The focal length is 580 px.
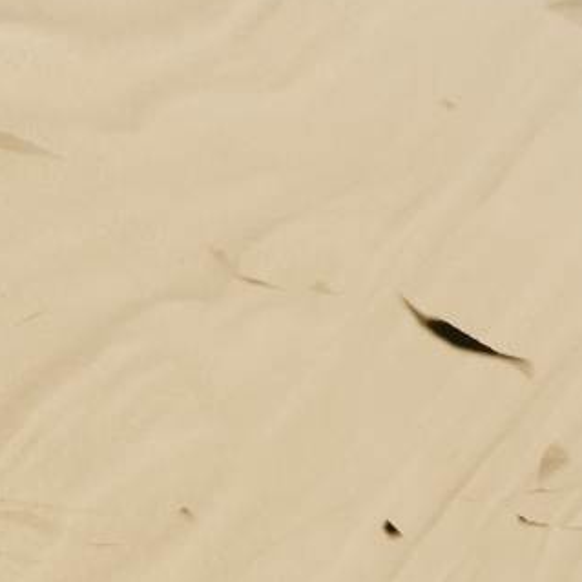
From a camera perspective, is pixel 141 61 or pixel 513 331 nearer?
pixel 141 61

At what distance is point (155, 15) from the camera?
6.30 meters

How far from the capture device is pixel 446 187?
27.4ft

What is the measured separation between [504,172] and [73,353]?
21.2 ft

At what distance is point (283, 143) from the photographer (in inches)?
276

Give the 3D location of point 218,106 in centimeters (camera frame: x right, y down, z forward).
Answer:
(-79, -198, 648)

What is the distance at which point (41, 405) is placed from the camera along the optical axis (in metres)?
4.89

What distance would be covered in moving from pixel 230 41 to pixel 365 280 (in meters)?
3.23

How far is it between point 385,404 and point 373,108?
392 cm

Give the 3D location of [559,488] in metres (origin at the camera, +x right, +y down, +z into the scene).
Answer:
(3.96, 2.93, 8.49)

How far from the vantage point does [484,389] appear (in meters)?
8.24

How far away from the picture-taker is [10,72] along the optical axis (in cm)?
519

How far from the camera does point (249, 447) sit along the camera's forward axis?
6.19m

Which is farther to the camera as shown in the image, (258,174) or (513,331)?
(513,331)

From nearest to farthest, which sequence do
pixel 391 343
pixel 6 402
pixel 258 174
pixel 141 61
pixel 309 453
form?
pixel 6 402 < pixel 141 61 < pixel 258 174 < pixel 309 453 < pixel 391 343

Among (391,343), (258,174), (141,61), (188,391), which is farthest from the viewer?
(391,343)

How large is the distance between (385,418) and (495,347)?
5.99 feet

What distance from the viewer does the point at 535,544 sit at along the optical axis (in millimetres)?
8759

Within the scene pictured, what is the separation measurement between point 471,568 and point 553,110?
6582 millimetres

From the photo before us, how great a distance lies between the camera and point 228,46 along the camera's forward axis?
684 cm

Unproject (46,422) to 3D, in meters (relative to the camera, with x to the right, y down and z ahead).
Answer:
(-2.07, 1.13, 4.88)

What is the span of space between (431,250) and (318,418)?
109 inches

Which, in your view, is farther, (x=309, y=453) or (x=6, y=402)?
(x=309, y=453)
